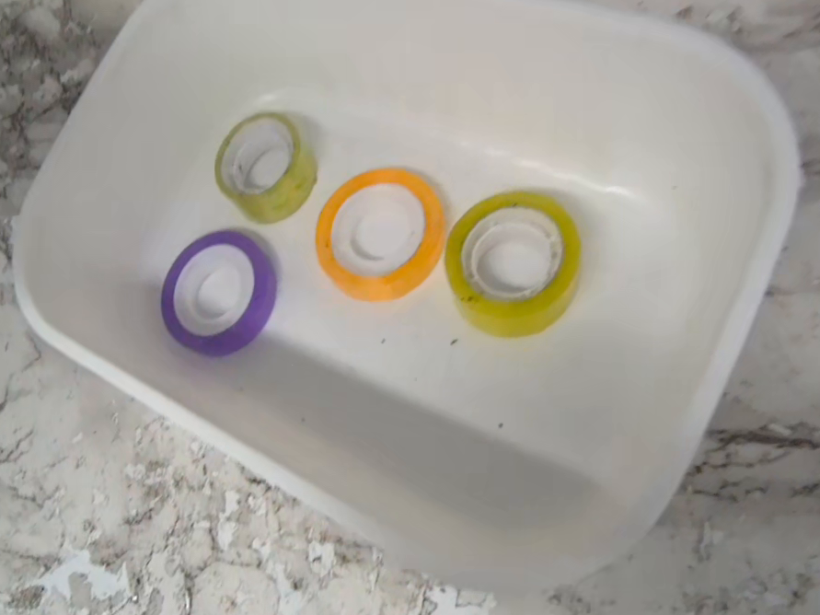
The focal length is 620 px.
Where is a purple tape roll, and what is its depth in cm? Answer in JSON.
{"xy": [221, 297], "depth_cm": 27.8}
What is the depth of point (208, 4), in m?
0.253
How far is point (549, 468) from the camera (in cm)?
21.9
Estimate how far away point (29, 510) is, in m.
0.284
